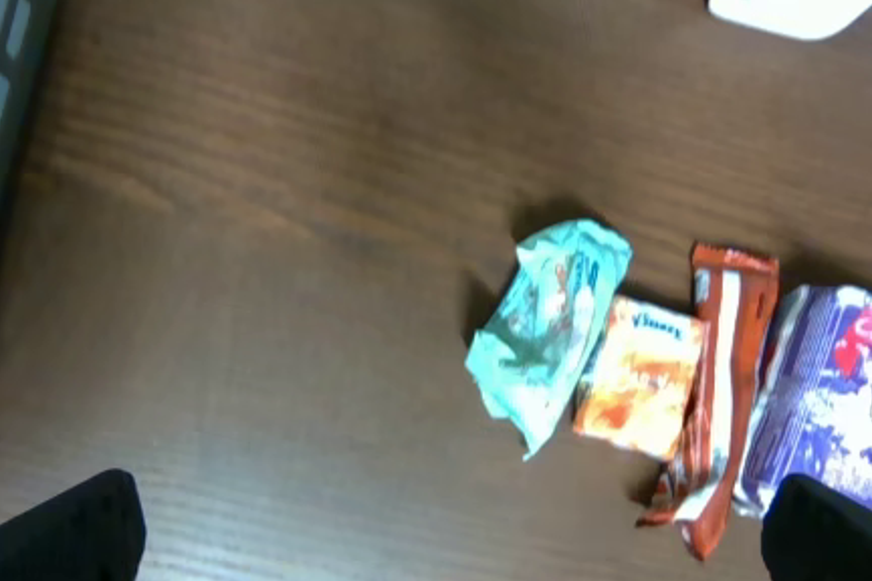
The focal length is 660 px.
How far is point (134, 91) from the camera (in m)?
0.334
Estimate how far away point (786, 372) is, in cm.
33.2
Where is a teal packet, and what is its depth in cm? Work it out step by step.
Location: (531, 347)
Opposite edges: (498, 419), (590, 222)
Size in the image = √((590 - 498)² + (419 - 222)²) = 217 px
Real size ≈ 10.9 cm
Distance = focal length · real size / size in the image = 660 · 10.9 / 217 = 33.2 cm
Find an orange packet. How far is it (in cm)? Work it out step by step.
Location: (737, 277)
Opposite edges: (682, 535), (740, 250)
Size in the image = √((740 - 682)² + (535 - 250)²) = 291 px
Real size ≈ 15.8 cm
Distance = focal length · real size / size in the image = 660 · 15.8 / 291 = 35.8 cm
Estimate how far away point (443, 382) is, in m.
0.344
